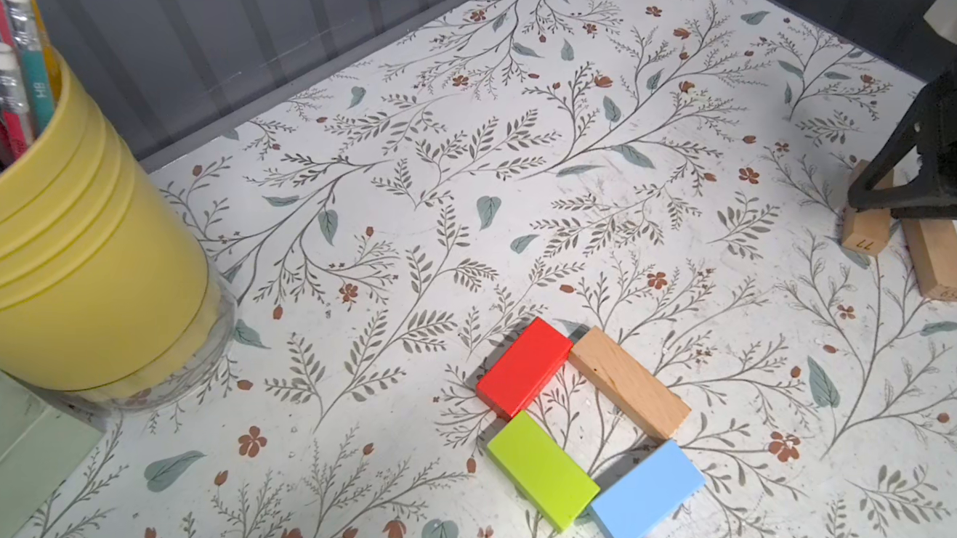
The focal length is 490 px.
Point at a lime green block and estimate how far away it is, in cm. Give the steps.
Location: (556, 484)
Edges: (502, 430), (581, 512)
Size in the image = √((581 − 502)² + (512 − 430)²) = 114 px
True size ≈ 5.9 cm
Depth = focal length × true size ÷ size in the image = 490 × 5.9 ÷ 114 = 25.4 cm
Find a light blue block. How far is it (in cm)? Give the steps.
Location: (663, 481)
Edges: (604, 531), (688, 460)
Size in the image = √((688 − 604)² + (531 − 460)²) = 110 px
True size ≈ 6.1 cm
Depth = focal length × true size ÷ size in the image = 490 × 6.1 ÷ 110 = 27.2 cm
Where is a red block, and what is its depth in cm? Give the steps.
Location: (537, 354)
Edges: (491, 407), (558, 332)
Size in the image = √((558 − 491)² + (407 − 332)²) = 101 px
True size ≈ 6.1 cm
Depth = focal length × true size ÷ size in the image = 490 × 6.1 ÷ 101 = 29.6 cm
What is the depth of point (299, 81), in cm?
45.9
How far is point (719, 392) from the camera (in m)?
0.307
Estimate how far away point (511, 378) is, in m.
0.293
